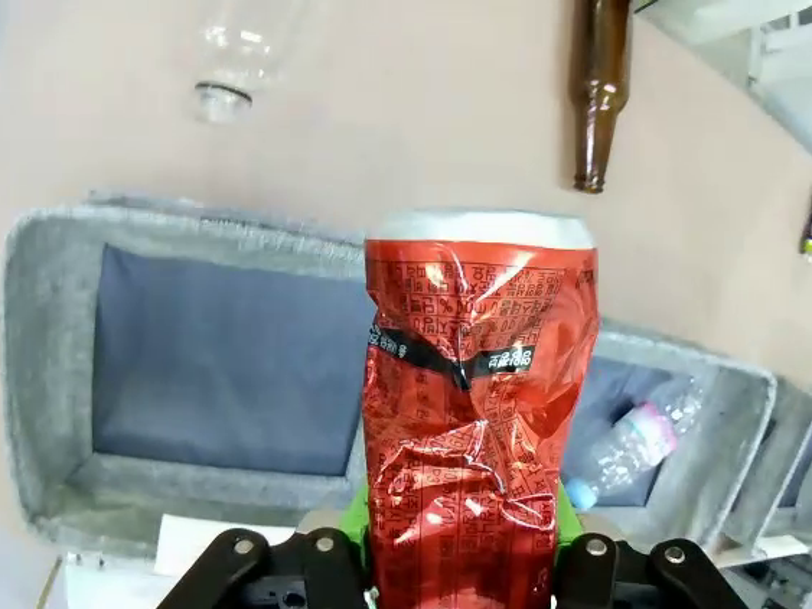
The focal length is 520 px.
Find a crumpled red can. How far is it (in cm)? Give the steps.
Pixel: (478, 435)
Edges: (364, 436), (565, 439)
Apparent span = √((565 - 364)² + (439 - 436)²) = 201 px
True span ≈ 4.2 cm
Depth = focal length · true span / apparent span = 520 · 4.2 / 201 = 10.9 cm
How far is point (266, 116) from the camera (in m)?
0.344
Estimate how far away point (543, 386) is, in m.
0.101
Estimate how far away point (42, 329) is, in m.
0.281
